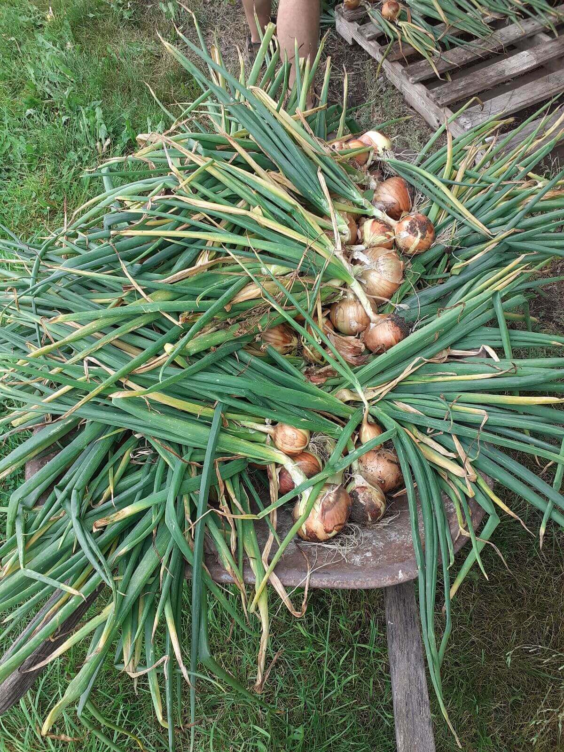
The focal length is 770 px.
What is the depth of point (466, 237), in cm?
124.5
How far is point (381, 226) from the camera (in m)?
1.221
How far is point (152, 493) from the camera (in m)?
1.080
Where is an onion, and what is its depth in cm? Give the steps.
Position in the image: (324, 513)
Opposite edges: (301, 537), (346, 492)
Size in pixels = sqrt((346 - 301)^2 + (537 - 492)^2) = 64 px
True size ≈ 9.0 cm
Distance from the camera = focal length * true size / size in pixels = 770 * 9.0 / 64 = 108.3 cm
